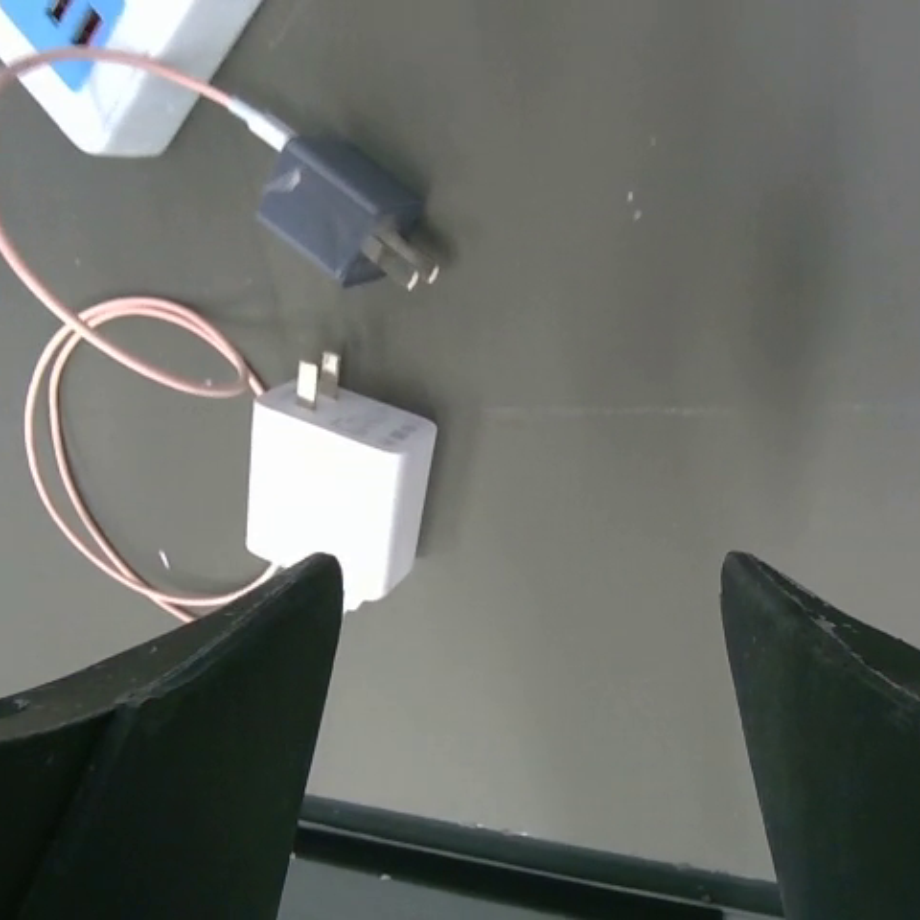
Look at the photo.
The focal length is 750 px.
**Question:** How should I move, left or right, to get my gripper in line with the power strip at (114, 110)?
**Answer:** That's left.

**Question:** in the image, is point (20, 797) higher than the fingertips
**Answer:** No.

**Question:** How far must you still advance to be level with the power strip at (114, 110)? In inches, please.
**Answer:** Around 5.4 inches forward.

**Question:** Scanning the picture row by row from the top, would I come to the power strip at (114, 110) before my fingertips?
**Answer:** Yes.

